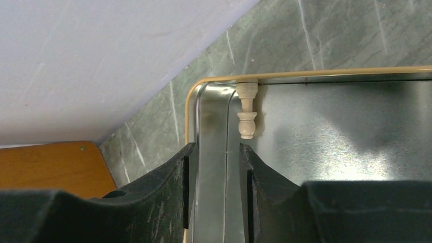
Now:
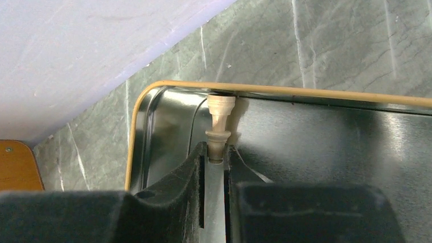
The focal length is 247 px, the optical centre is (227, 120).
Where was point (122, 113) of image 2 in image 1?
[169, 108]
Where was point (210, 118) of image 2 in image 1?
[240, 103]
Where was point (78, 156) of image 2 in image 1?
[136, 148]
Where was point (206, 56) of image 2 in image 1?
[233, 54]
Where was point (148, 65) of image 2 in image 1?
[186, 67]
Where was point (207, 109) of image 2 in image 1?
[237, 97]
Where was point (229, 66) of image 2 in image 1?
[253, 60]
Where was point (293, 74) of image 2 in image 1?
[304, 60]
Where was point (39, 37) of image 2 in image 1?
[108, 56]
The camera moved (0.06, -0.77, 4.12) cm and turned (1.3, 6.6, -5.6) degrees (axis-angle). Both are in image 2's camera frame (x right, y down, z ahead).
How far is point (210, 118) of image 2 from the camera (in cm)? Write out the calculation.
Match in image 1: (240, 103)
Lens distortion: small
Without the rotation = (240, 103) rotated by (-1.3, -6.6, 5.6) degrees = (213, 109)
Shift in y = 109 − 118 = -9 px, too small to triangulate
Depth ≈ 15.4 cm
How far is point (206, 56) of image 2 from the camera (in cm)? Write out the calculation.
Match in image 1: (233, 54)
Lens distortion: small
Without the rotation = (233, 54) rotated by (-1.3, -6.6, 5.6) degrees = (211, 59)
Shift in x = 211 − 206 = 5 px, too small to triangulate
Depth ≈ 17.2 cm
